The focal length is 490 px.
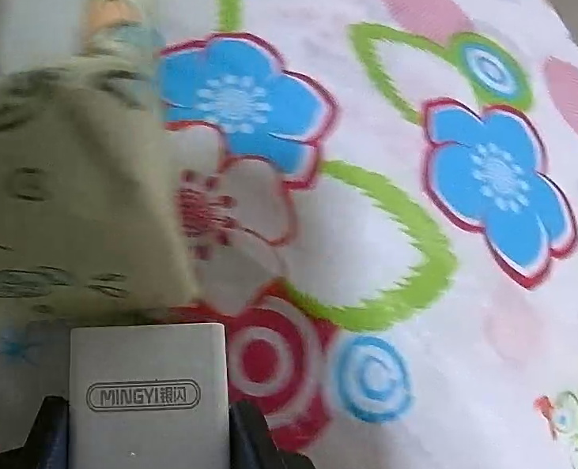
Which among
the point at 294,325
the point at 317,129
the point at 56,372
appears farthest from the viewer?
the point at 317,129

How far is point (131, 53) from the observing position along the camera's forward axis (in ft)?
0.195

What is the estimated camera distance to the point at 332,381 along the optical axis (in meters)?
0.144

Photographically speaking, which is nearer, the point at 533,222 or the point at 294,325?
the point at 294,325

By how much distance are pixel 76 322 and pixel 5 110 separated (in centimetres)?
9.8

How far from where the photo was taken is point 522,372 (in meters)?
0.158

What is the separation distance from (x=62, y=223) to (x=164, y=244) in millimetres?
22

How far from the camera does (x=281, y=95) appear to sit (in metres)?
0.187

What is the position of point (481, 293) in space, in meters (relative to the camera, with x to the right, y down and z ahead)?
(0.072, 0.019, 0.167)

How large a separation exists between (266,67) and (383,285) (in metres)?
0.098

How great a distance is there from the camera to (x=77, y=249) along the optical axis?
8.5cm

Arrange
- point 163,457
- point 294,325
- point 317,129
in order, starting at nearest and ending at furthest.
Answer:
point 163,457 → point 294,325 → point 317,129

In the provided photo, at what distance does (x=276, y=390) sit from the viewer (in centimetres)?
14.0

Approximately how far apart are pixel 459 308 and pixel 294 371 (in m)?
0.064

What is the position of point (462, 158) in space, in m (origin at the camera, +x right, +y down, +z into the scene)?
(0.073, -0.032, 0.192)

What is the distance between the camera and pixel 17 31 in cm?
10.3

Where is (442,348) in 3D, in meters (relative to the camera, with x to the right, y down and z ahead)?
(0.053, 0.036, 0.156)

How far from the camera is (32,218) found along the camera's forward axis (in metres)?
0.071

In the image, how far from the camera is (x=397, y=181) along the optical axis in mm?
180

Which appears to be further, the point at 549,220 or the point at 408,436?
the point at 549,220

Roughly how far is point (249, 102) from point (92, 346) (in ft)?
0.372

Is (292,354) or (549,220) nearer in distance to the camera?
(292,354)

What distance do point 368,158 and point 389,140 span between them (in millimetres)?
14
